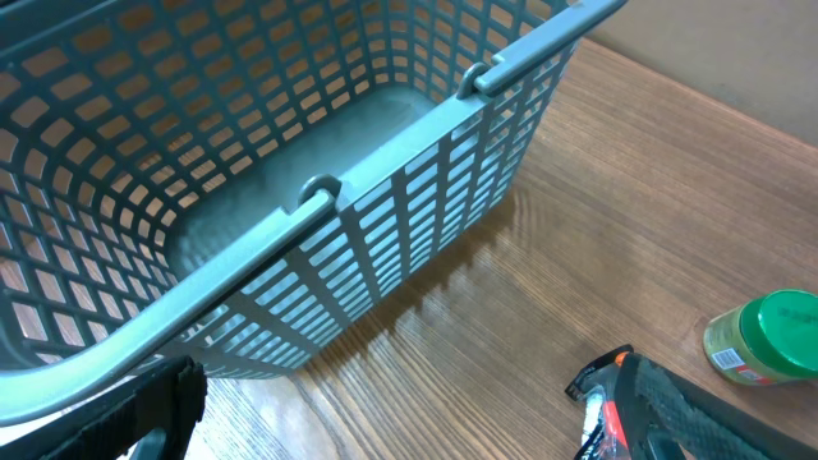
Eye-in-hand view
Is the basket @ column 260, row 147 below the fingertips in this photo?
No
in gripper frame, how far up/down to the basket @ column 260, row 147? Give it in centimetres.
Down: 5.3 centimetres
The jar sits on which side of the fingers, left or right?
Right
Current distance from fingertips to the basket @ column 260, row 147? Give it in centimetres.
44.5 centimetres
